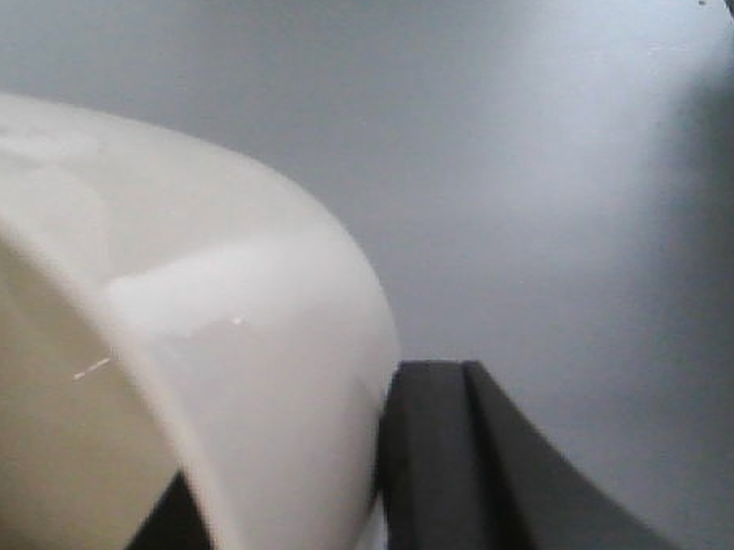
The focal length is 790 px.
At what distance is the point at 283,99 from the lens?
1.52 m

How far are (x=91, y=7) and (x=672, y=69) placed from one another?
4.019ft

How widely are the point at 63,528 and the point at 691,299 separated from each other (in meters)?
1.22

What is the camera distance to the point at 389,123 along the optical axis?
57.99 inches

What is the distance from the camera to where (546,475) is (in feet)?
0.30

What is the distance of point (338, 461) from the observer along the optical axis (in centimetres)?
9.8

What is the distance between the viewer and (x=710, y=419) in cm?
115.1

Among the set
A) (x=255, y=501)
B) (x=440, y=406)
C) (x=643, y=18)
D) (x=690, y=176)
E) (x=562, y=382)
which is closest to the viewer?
(x=255, y=501)

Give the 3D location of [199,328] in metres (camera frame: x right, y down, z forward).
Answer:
(-0.018, 0.006, 0.085)

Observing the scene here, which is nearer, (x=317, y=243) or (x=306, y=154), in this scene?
(x=317, y=243)

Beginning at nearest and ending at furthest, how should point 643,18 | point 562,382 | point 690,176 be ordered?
point 562,382 → point 690,176 → point 643,18

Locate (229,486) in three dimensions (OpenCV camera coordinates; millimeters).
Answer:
(-13, 20, 78)

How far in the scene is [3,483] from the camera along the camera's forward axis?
0.17 metres

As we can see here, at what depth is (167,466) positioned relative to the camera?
6.33 inches

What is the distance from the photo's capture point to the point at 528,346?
122.0 centimetres

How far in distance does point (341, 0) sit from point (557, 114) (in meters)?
0.55

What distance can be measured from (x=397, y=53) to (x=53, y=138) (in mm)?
1538

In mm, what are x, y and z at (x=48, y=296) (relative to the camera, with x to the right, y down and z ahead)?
(-64, 4, 161)

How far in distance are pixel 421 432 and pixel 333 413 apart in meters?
0.01

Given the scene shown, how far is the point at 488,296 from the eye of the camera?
1.27 metres

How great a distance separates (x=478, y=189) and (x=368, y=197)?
0.19 metres

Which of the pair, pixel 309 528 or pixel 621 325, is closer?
pixel 309 528

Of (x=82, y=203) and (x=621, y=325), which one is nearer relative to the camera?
(x=82, y=203)
